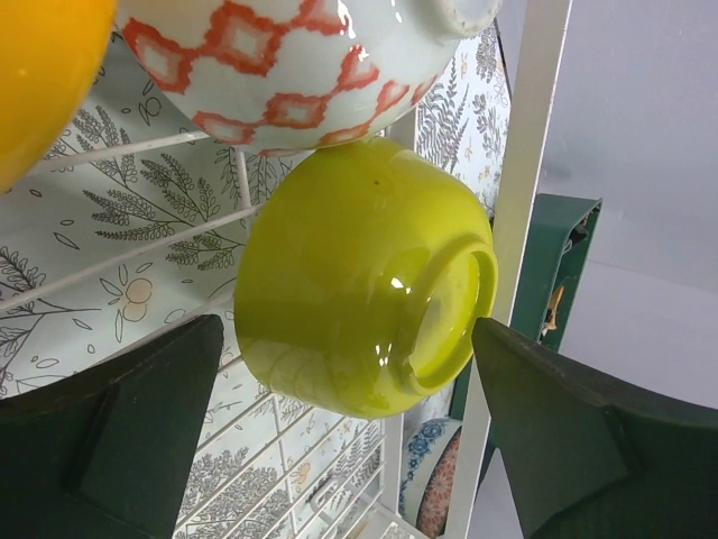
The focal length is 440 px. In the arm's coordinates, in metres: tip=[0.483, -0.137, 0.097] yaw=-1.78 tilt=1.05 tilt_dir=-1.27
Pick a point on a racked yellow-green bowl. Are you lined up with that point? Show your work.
Racked yellow-green bowl: at (359, 281)
Spot straight below the gripper: (346, 326)
Offset right in the image ≈ -0.008 m (measured parallel to the ground, though from here the point appears right of the landing spot)
Offset up in the image ≈ 0.024 m
Image right, in the arm's axes = (cos(yaw), sin(yaw)) = (cos(-1.78), sin(-1.78)) = (-0.208, -0.978)
Image up, in the arm's axes = (-sin(yaw), cos(yaw)) = (0.978, -0.208)
Move = offset right × image right + offset up × image up = -0.008 × (-0.208, -0.978) + 0.024 × (0.978, -0.208) = (0.025, 0.003) m
Goal = tip + move = (0.483, -0.137) + (0.025, 0.003) = (0.508, -0.134) m
Length of the move = √(0.025² + 0.003²) = 0.025 m
Lined up (within 0.02 m)? 0.025 ≥ 0.02, so no
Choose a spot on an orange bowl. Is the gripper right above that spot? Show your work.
Orange bowl: at (45, 67)
Spot straight below the gripper: (346, 326)
Offset right in the image ≈ -0.078 m
Offset up in the image ≈ 0.079 m
Image right, in the arm's axes = (cos(yaw), sin(yaw)) = (cos(-1.78), sin(-1.78)) = (-0.208, -0.978)
Image up, in the arm's axes = (-sin(yaw), cos(yaw)) = (0.978, -0.208)
Move = offset right × image right + offset up × image up = -0.078 × (-0.208, -0.978) + 0.079 × (0.978, -0.208) = (0.093, 0.060) m
Goal = tip + move = (0.483, -0.137) + (0.093, 0.060) = (0.576, -0.077) m
Length of the move = √(0.093² + 0.060²) = 0.111 m
Lined up (within 0.02 m)? 0.111 ≥ 0.02, so no
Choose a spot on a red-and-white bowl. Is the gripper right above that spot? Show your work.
Red-and-white bowl: at (292, 56)
Spot straight below the gripper: (346, 326)
Offset right in the image ≈ -0.029 m
Offset up in the image ≈ 0.082 m
Image right, in the arm's axes = (cos(yaw), sin(yaw)) = (cos(-1.78), sin(-1.78)) = (-0.208, -0.978)
Image up, in the arm's axes = (-sin(yaw), cos(yaw)) = (0.978, -0.208)
Move = offset right × image right + offset up × image up = -0.029 × (-0.208, -0.978) + 0.082 × (0.978, -0.208) = (0.086, 0.011) m
Goal = tip + move = (0.483, -0.137) + (0.086, 0.011) = (0.569, -0.126) m
Length of the move = √(0.086² + 0.011²) = 0.087 m
Lined up (within 0.02 m)? 0.087 ≥ 0.02, so no
